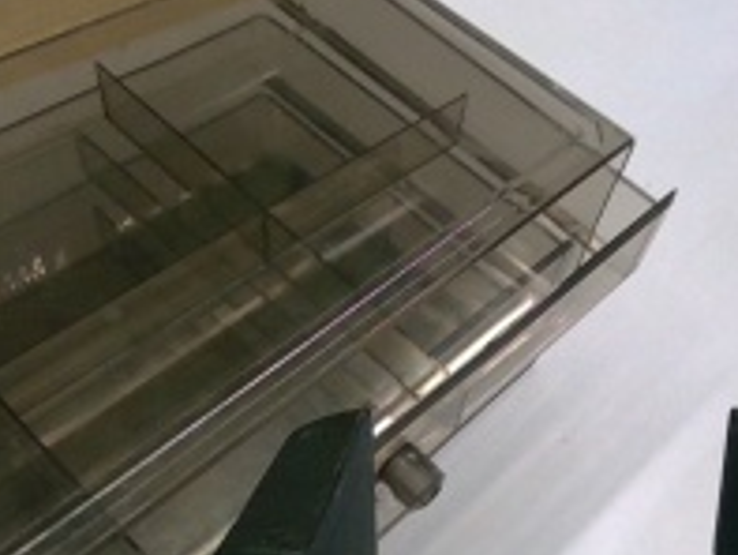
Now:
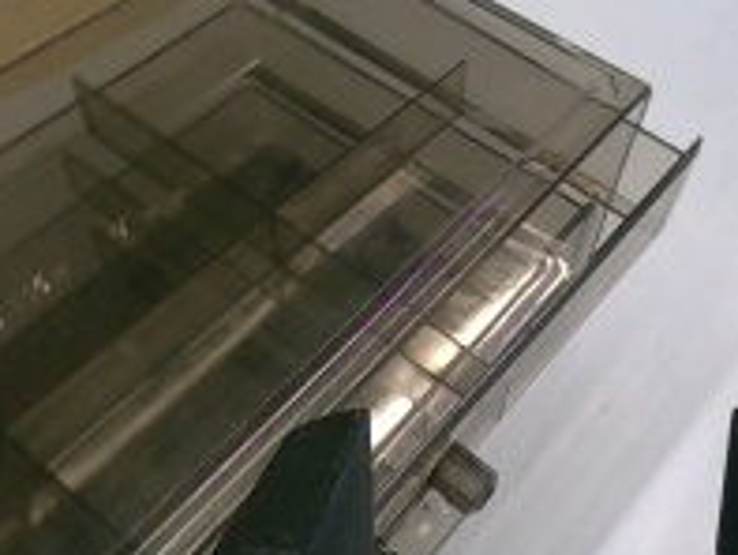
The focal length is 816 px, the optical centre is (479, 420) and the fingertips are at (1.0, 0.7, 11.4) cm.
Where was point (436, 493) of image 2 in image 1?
[384, 485]
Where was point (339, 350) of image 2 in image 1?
[306, 341]
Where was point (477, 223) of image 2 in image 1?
[455, 241]
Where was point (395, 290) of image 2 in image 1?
[368, 292]
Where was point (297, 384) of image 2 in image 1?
[264, 367]
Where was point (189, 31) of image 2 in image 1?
[212, 36]
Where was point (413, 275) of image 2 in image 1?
[388, 281]
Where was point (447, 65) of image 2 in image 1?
[449, 96]
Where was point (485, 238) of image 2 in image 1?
[460, 255]
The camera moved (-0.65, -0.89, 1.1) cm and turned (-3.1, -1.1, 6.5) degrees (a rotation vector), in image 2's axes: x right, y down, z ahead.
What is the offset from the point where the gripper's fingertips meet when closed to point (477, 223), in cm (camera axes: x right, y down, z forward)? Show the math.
Match in image 1: (455, 241)
Lens distortion: small
Without the rotation = (455, 241) rotated by (3.1, 1.1, -6.5) degrees = (448, 197)
Shift in x = 448 - 477 = -29 px
Pixels from centre = 448 - 479 = -31 px
Depth = (focal length · move right - pixels from centre · move ahead) / shift = (816 · (-0.65) - (-31) · 1.1) / (-29) = (-530.4 - (-34.1)) / (-29) = -496.3 / (-29) = 17.1 cm
Right of the camera = (x - centre x) · depth / focal length = (477 - 479) · 17.1 / 816 = 0.0 cm
Down from the camera = (y - centre y) · depth / focal length = (223 - 420) · 17.1 / 816 = -4.1 cm
From the fingertips = (right, down, depth) - fingertips = (0.0, -4.1, 17.1) - (1.0, 0.7, 11.4) = (-1.0, -4.8, 5.7) cm
Would the fingertips close on that exact spot? no
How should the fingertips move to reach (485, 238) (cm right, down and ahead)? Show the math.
Match in image 1: (460, 255)
Lens distortion: small
Without the rotation = (460, 255) rotated by (3.1, 1.1, -6.5) degrees = (454, 211)
Shift in x = 454 - 485 = -31 px
Pixels from centre = 454 - 479 = -25 px
Depth = (focal length · move right - pixels from centre · move ahead) / shift = (816 · (-0.65) - (-25) · 1.1) / (-31) = (-530.4 - (-27.5)) / (-31) = -502.9 / (-31) = 16.2 cm
Right of the camera = (x - centre x) · depth / focal length = (485 - 479) · 16.2 / 816 = 0.1 cm
Down from the camera = (y - centre y) · depth / focal length = (238 - 420) · 16.2 / 816 = -3.6 cm
From the fingertips = (right, down, depth) - fingertips = (0.1, -3.6, 16.2) - (1.0, 0.7, 11.4) = (-0.9, -4.3, 4.8) cm
Would the fingertips close on that exact spot? no
